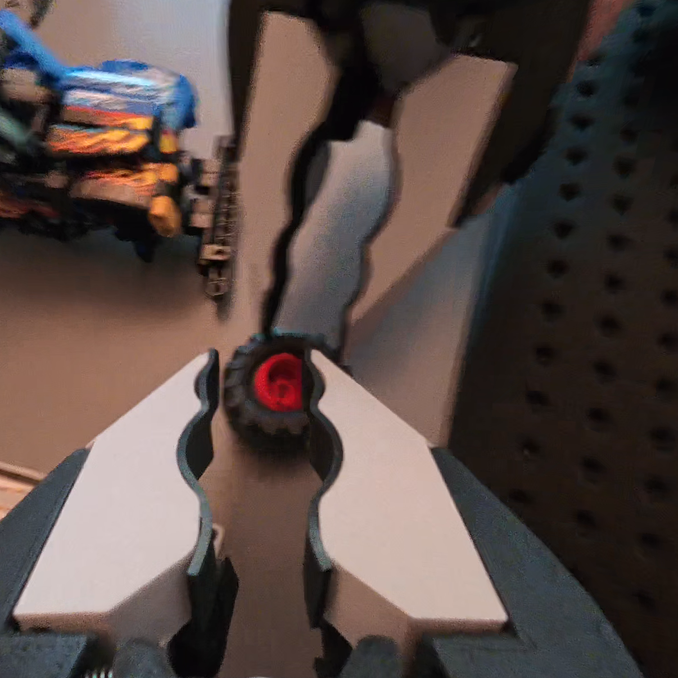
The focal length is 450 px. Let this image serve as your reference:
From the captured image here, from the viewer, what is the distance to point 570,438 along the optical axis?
0.20m

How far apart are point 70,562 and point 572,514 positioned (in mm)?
183

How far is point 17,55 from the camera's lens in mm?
180

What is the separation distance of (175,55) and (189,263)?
14.4 centimetres

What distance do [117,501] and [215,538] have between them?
0.12 metres

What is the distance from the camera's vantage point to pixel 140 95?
0.19 meters

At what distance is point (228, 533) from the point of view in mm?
179

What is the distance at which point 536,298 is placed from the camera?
22.3 centimetres

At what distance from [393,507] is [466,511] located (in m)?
0.01

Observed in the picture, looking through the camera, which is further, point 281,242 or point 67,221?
point 67,221

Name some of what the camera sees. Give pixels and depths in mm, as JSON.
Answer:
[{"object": "loose wheel", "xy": [268, 392], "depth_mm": 180}, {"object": "grey table", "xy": [14, 348], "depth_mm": 199}]

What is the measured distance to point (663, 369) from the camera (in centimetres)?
21.6

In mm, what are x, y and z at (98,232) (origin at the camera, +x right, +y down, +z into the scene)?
(-129, -55, 231)

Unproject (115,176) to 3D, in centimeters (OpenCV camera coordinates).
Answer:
(-9.1, -6.4, 18.0)

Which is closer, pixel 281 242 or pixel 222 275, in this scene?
pixel 281 242

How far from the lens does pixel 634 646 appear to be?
16.7cm

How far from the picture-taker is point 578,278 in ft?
0.75
